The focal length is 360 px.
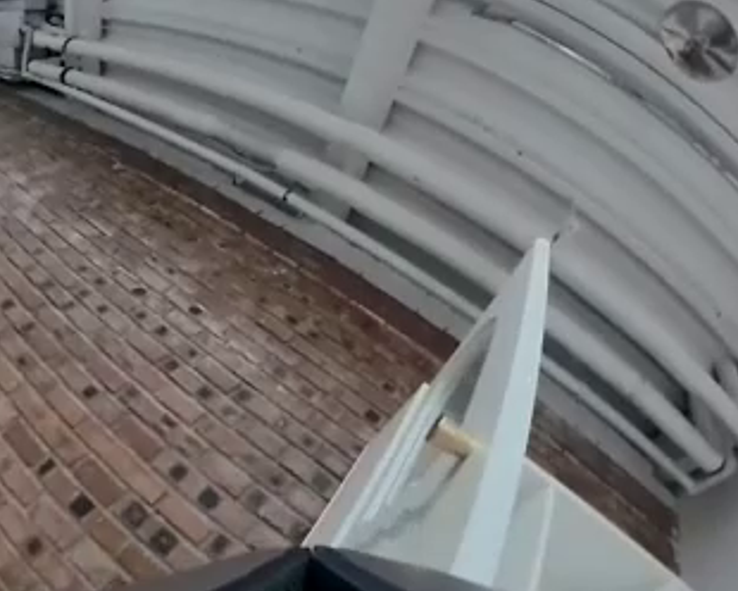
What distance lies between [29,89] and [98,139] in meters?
1.284

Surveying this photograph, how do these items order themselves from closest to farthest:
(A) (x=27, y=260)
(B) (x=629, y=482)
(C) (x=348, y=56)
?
1. (A) (x=27, y=260)
2. (B) (x=629, y=482)
3. (C) (x=348, y=56)

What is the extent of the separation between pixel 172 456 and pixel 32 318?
0.549 meters

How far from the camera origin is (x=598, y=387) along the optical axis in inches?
43.41

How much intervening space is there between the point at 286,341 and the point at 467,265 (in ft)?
1.924

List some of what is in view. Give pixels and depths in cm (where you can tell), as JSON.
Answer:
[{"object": "knob", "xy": [451, 439], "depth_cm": 17.2}, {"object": "door", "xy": [496, 399]}]

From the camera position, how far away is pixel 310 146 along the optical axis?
1.451 metres

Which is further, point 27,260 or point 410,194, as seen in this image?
point 410,194

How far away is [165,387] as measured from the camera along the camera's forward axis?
71.3 cm

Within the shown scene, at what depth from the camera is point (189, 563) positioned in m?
0.469

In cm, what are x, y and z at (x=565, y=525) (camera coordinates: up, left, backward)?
(-40.7, -38.7, -55.7)

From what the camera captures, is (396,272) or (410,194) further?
(410,194)

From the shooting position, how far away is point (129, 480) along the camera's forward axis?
0.532 m

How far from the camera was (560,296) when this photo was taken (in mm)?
1105

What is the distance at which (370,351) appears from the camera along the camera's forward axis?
1066 millimetres

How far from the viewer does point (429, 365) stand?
44.19 inches

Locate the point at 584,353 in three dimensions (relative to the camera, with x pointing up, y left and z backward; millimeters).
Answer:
(-154, -661, -1033)

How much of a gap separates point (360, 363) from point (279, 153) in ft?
2.530
